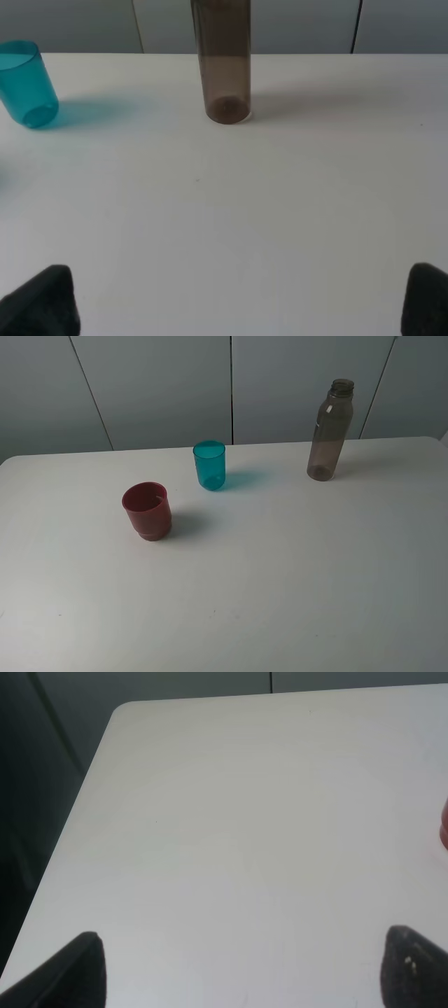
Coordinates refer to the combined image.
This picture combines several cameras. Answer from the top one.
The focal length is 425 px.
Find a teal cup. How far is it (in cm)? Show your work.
Pixel: (27, 83)
Opposite edges: (7, 42), (39, 127)
Apparent size = sqrt((39 - 7)^2 + (127 - 42)^2) = 91 px
Actual size: about 11.0 cm
Depth = focal length * actual size / apparent size = 425 * 11.0 / 91 = 51.4 cm
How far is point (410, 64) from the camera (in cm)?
62.9
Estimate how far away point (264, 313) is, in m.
0.384
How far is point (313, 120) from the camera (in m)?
0.555
